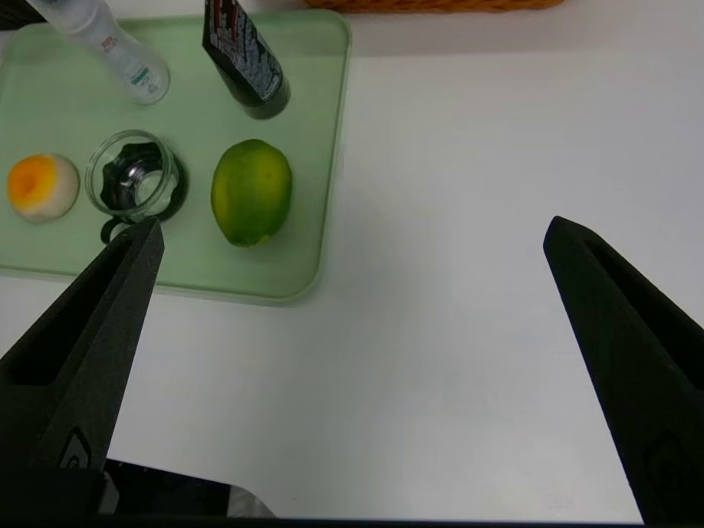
> From the viewpoint of someone looking back toward the camera, is the green fruit seen at (x=252, y=176) right of the white bottle seen at (x=71, y=7)?
[1] no
[2] yes
[1]
> If this photo were flipped top-to-bottom, which side of the white bottle seen at (x=71, y=7) would the green fruit seen at (x=252, y=176) be on: left or right?
[1] right
[2] left
[1]
> With y measured upward from the image's bottom edge, is the y of the white bottle seen at (x=71, y=7) less than the y of the green fruit seen at (x=252, y=176)?
[1] yes
[2] no
[2]
